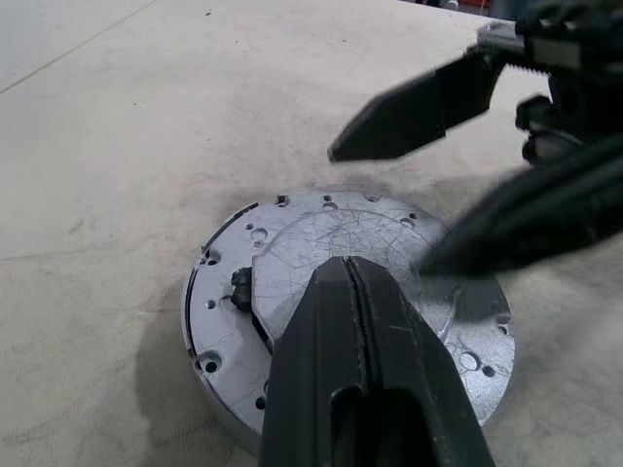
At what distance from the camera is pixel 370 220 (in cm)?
13.3

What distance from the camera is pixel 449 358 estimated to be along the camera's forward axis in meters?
0.064

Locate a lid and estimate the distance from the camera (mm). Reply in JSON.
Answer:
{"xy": [331, 236], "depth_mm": 125}

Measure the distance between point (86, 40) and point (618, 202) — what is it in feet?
1.013

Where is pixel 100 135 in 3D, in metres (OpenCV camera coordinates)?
(-0.106, -0.052, 0.193)

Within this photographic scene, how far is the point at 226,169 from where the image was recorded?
0.187 metres

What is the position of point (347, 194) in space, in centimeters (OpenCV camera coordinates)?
(1.4, -1.6, 14.3)

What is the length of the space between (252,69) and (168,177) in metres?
0.119

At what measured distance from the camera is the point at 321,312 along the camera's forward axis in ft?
0.221

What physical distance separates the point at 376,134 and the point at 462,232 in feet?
0.211

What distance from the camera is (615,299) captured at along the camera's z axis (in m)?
0.164

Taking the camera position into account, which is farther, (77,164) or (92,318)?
(77,164)

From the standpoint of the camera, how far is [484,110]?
156mm

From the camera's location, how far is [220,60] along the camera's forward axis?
0.854 feet

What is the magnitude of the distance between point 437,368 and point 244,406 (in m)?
0.050

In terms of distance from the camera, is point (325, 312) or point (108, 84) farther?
point (108, 84)

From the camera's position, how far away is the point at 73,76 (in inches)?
8.91

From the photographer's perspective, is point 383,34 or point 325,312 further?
point 383,34
